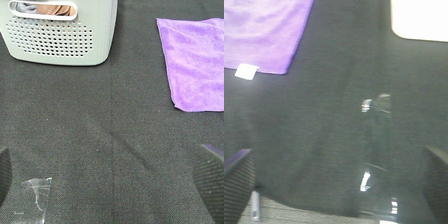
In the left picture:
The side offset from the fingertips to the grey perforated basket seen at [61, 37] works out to 7.6 cm to the left.
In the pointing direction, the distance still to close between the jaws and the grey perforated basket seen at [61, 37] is 36.8 cm.
